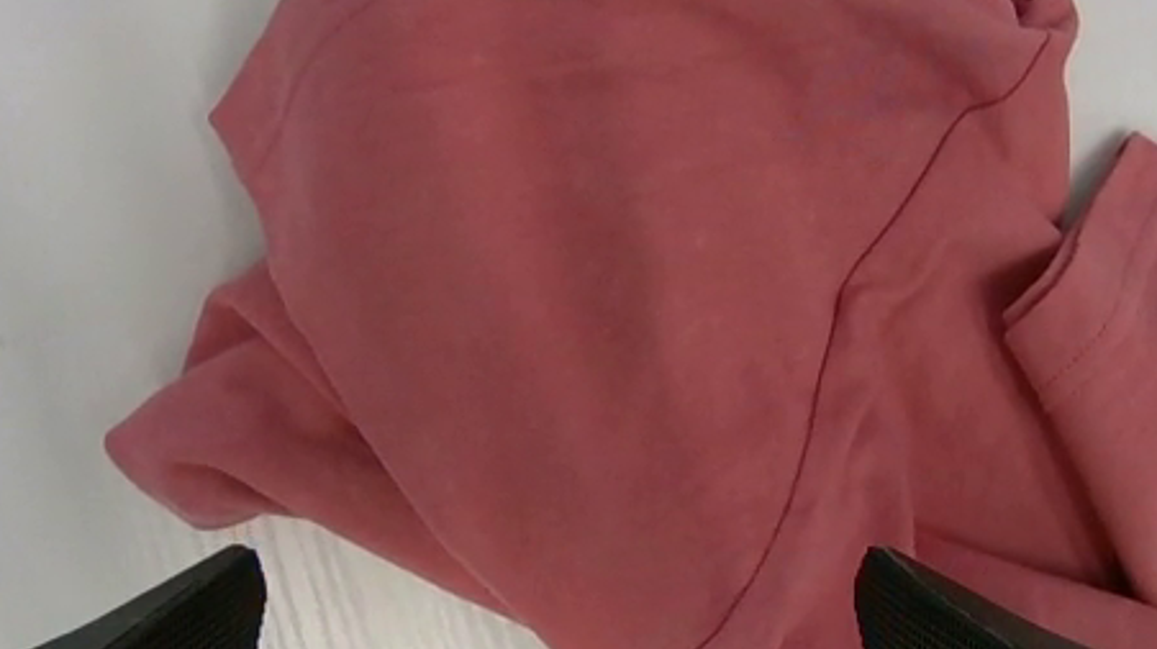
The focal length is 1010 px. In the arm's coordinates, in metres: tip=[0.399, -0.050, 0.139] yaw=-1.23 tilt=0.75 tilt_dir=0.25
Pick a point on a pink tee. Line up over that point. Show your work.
Pink tee: at (706, 270)
Going straight down, the gripper lands at: (531, 489)
Error right in the picture ~ 0.041 m
Error up in the picture ~ 0.050 m
Picture right, in the arm's axes = (cos(yaw), sin(yaw)) = (cos(-1.23), sin(-1.23)) = (0.334, -0.942)
Picture up, in the arm's axes = (-sin(yaw), cos(yaw)) = (0.942, 0.334)
Move = error right * picture right + error up * picture up = 0.041 * (0.334, -0.942) + 0.050 * (0.942, 0.334) = (0.061, -0.022) m
New position = tip + move = (0.399, -0.050) + (0.061, -0.022) = (0.460, -0.072) m
Length of the move = sqrt(0.061**2 + (-0.022)**2) = 0.065 m
Lined up to begin with (within 0.02 m)? 0.065 >= 0.02, so no
